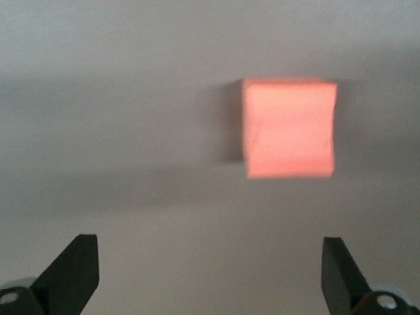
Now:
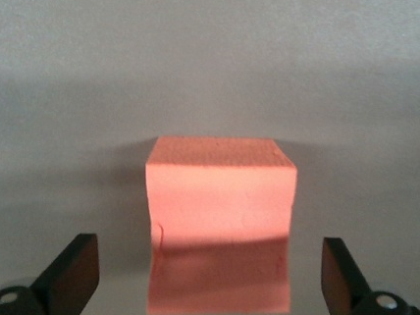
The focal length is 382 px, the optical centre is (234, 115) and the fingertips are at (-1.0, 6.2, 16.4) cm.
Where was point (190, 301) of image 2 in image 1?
[276, 166]
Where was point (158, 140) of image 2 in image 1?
[245, 79]
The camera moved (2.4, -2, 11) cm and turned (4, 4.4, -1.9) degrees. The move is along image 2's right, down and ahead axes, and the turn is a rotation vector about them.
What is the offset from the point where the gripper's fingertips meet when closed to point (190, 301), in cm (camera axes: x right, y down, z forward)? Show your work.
Match in image 1: (276, 166)
Lens distortion: small
Without the rotation = (276, 166) rotated by (-4, -4.4, 1.9) degrees = (245, 194)
Shift in y = 194 - 301 = -107 px
Pixels from centre = 194 - 115 = 79 px
Depth = (focal length × move down - pixels from centre × move ahead) / shift = (382 × (-2) - 79 × 11) / (-107) = (-764 - 869) / (-107) = -1633 / (-107) = 15.3 cm
Right of the camera = (x - centre x) × depth / focal length = (190 - 234) × 15.3 / 382 = -1.8 cm
Down from the camera = (y - centre y) × depth / focal length = (301 - 115) × 15.3 / 382 = 7.4 cm
Offset = (right, down, depth) - fingertips = (-1.8, 7.4, 15.3) - (-1.0, 6.2, 16.4) = (-0.8, 1.2, -1.1) cm
Between the fingers? maybe
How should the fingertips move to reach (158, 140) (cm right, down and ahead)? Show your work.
Match in image 1: (245, 79)
Lens distortion: small
Without the rotation = (245, 79) rotated by (-4, -4.4, 1.9) degrees = (216, 106)
Shift in x = 216 - 158 = 58 px
Pixels from centre = 216 - 234 = -18 px
Depth = (focal length × move right - pixels from centre × move ahead) / shift = (382 × 2.4 - (-18) × 11) / 58 = (916.8 - (-198)) / 58 = 1114.8 / 58 = 19.2 cm
Right of the camera = (x - centre x) × depth / focal length = (158 - 234) × 19.2 / 382 = -3.8 cm
Down from the camera = (y - centre y) × depth / focal length = (140 - 115) × 19.2 / 382 = 1.3 cm
Offset = (right, down, depth) - fingertips = (-3.8, 1.3, 19.2) - (-1.0, 6.2, 16.4) = (-2.8, -4.9, 2.8) cm
Between the fingers? no
